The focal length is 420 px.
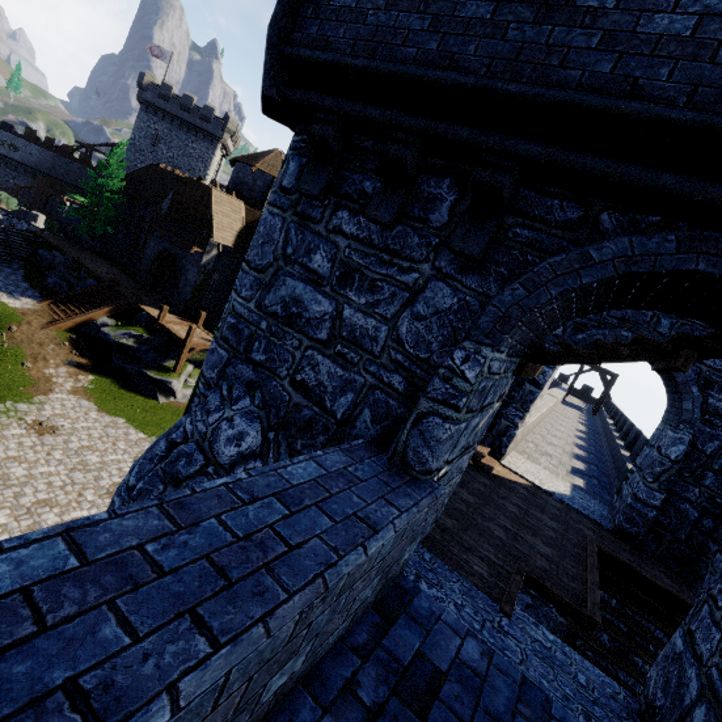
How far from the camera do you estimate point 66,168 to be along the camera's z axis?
5050cm

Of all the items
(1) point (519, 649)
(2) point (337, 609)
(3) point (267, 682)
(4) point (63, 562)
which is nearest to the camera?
(4) point (63, 562)

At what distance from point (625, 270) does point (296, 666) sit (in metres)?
3.63

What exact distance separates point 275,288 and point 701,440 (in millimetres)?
10018

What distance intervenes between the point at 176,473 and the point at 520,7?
568cm

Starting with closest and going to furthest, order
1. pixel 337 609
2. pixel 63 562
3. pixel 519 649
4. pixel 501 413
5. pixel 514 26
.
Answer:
1. pixel 63 562
2. pixel 337 609
3. pixel 514 26
4. pixel 519 649
5. pixel 501 413

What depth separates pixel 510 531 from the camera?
7.64 meters

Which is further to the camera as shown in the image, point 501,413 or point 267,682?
point 501,413

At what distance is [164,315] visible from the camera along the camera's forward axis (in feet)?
86.0

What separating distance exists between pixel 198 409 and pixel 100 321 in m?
24.4

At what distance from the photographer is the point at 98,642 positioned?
149cm

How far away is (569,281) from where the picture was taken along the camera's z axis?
11.6ft

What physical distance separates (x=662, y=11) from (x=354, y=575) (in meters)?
4.38

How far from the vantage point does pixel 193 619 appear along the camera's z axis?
1729 mm

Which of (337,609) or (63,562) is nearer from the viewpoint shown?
(63,562)

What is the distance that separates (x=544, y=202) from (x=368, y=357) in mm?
2204

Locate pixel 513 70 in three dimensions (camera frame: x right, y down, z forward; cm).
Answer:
(125, -240, 341)

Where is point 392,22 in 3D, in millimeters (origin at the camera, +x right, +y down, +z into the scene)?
(302, -3256, 3938)

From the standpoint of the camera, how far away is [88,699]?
1.33 meters

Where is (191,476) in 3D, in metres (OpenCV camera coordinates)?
(-1.99, 1.35, 4.92)

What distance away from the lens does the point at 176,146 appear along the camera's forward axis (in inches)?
2010

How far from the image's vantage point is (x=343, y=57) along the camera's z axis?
13.5 ft
